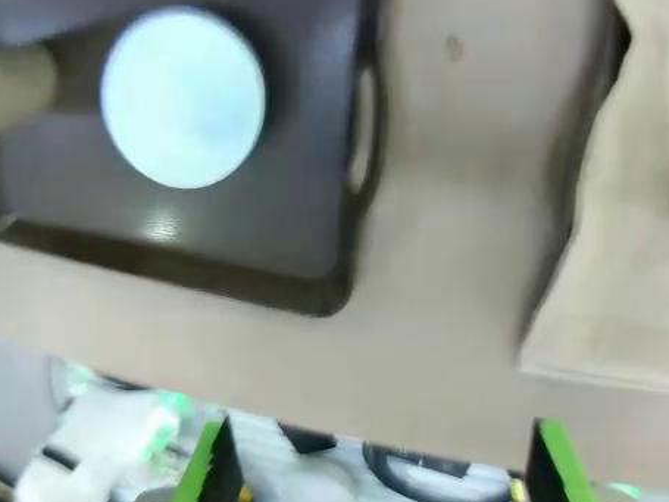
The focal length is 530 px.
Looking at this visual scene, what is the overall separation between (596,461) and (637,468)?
4.6 cm

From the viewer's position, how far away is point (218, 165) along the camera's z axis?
33.3 centimetres

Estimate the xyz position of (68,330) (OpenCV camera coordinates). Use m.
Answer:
(-0.294, 0.083, 0.533)

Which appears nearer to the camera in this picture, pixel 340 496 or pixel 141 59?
pixel 141 59

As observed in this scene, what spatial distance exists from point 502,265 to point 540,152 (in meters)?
0.09

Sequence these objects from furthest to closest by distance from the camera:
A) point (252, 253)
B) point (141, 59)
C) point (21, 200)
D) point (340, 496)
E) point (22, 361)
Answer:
point (22, 361) → point (340, 496) → point (21, 200) → point (252, 253) → point (141, 59)

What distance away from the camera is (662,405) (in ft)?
1.27

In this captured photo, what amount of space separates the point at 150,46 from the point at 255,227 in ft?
0.53

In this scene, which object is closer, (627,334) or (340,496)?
(627,334)

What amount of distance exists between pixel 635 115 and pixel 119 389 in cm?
70.2

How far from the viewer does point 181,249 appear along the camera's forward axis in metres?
0.44

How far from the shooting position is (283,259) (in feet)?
1.37

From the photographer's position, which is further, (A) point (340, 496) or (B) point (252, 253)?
(A) point (340, 496)

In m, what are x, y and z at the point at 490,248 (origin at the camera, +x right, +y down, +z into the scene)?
(0.111, -0.003, 0.371)

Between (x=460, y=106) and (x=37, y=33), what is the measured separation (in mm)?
356

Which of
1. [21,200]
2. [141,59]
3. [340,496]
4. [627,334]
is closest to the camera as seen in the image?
[141,59]

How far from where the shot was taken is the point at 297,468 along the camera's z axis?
696 millimetres

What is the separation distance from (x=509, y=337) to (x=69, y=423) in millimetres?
592

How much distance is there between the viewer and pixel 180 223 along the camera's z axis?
42.9 cm

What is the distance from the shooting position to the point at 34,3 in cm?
37.5

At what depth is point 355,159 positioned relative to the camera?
0.37m

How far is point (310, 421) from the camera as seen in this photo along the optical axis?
49.3 centimetres

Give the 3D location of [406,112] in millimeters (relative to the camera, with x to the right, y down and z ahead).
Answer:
(47, -93, 347)
